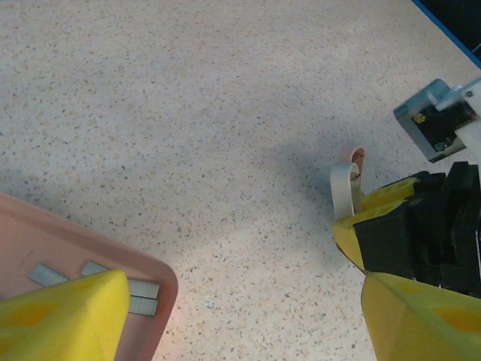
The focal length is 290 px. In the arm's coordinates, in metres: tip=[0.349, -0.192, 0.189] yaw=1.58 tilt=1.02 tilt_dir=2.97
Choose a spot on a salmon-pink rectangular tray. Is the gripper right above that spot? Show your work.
Salmon-pink rectangular tray: pixel (46, 240)
Spot straight below the gripper: (188, 323)
Gap right in the picture: about -0.124 m
Gap up in the picture: about 0.059 m
Picture right, in the arm's axes = (cos(yaw), sin(yaw)) = (cos(1.58), sin(1.58)) = (-0.009, 1.000)
Picture up, in the arm's axes = (-sin(yaw), cos(yaw)) = (-1.000, -0.009)
Move = gap right * picture right + gap up * picture up = -0.124 * (-0.009, 1.000) + 0.059 * (-1.000, -0.009) = (-0.058, -0.125) m
New position = tip + move = (0.349, -0.192) + (-0.058, -0.125) = (0.291, -0.317) m
Distance to move = sqrt((-0.058)^2 + (-0.125)^2) = 0.138 m
Lined up (within 0.02 m)? 0.138 >= 0.02, so no
